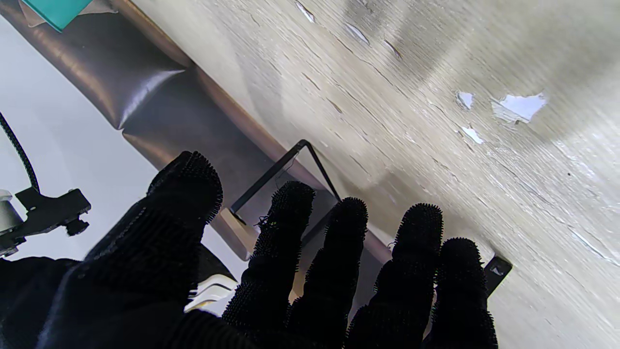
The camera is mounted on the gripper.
Operator: How far does pixel x=13, y=46 lie from the point of view of this shot, in centimetres? Round it. Return JSON.
Robot: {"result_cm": 54}
Operator: Which has the larger depth value, pixel x=569, y=309 or pixel x=392, y=225? Return JSON.
Robot: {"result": "pixel x=392, y=225"}
Operator: Pixel x=390, y=68 is it farther from camera than pixel x=277, y=86? Return JSON.
Robot: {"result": false}
Operator: What's the distance from my viewpoint to pixel x=542, y=264, in centimetres? Round it. Return JSON.
Robot: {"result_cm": 18}
Operator: Estimate the real-world distance between pixel x=542, y=264 and pixel x=569, y=309. (in centimetres) Round it. Return JSON.
Robot: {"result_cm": 6}
Operator: Estimate the camera's range to pixel x=591, y=184. (in centimetres) Round it. Return JSON.
Robot: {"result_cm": 11}
Operator: Pixel x=591, y=184 is how far from pixel x=277, y=86, in centimetres? Round it. Return JSON.
Robot: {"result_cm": 28}
